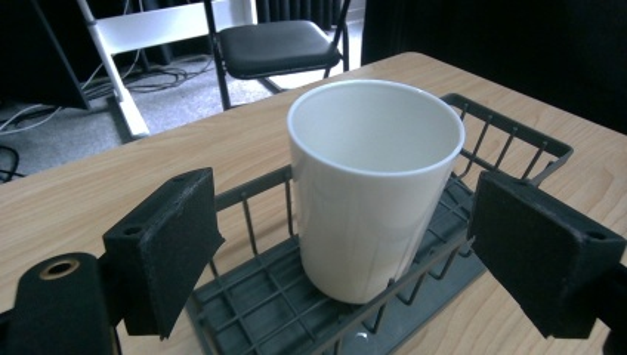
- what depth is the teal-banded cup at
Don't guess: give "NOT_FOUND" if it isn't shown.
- NOT_FOUND
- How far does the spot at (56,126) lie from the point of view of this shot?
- approx. 152.6 centimetres
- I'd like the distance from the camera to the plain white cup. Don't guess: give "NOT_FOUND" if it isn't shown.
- approx. 11.6 centimetres
